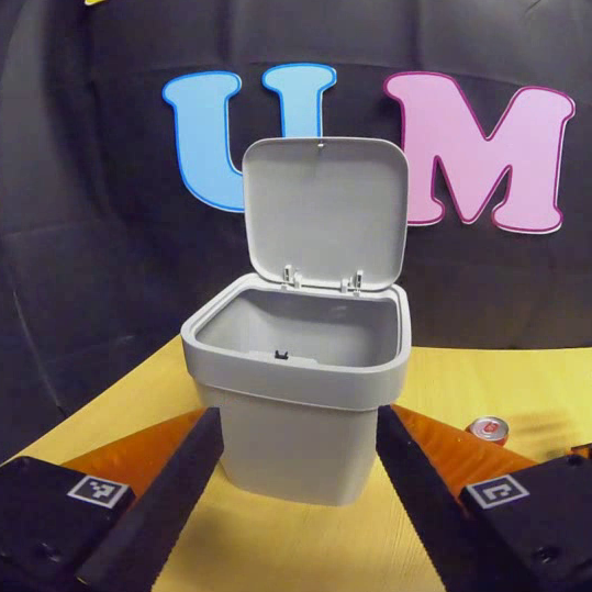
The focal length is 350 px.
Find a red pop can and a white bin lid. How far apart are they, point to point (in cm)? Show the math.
Red pop can: at (490, 427), depth ≈ 36.3 cm
White bin lid: at (324, 182), depth ≈ 39.3 cm
Offset across the image ≈ 42.1 cm
Depth offset = 39.3 − 36.3 = 3.0 cm
Total distance = √(offset across the image² + depth offset²) = √(42.1² + 3.0²) = 42.2 cm
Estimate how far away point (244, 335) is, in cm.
44.0
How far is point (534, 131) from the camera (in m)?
0.491
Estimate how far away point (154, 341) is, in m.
0.866
